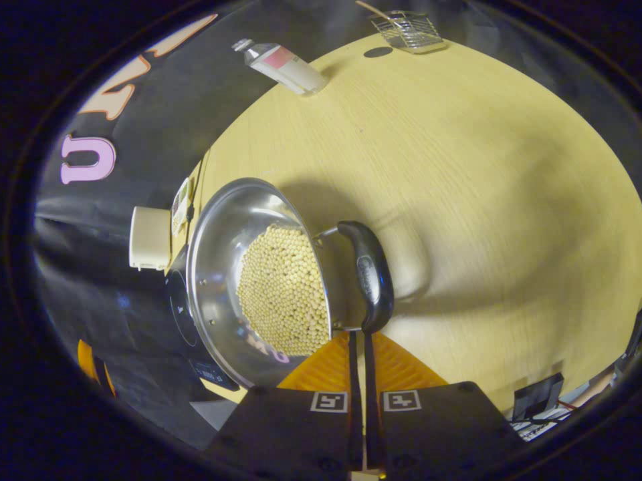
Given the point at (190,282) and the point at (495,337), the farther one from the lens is the point at (190,282).
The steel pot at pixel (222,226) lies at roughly 290 millimetres from the camera.
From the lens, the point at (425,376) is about 72 millimetres away.
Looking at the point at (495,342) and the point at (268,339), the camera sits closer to the point at (495,342).
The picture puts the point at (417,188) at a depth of 180 millimetres.
